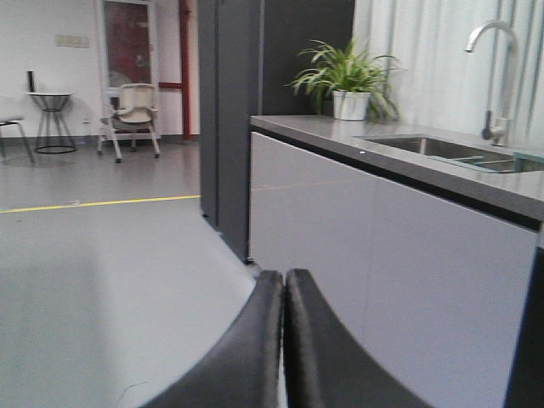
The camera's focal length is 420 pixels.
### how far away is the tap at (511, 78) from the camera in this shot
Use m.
1.37 m.

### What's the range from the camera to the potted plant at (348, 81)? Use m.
1.96 m.

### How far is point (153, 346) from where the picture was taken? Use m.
1.62 m.

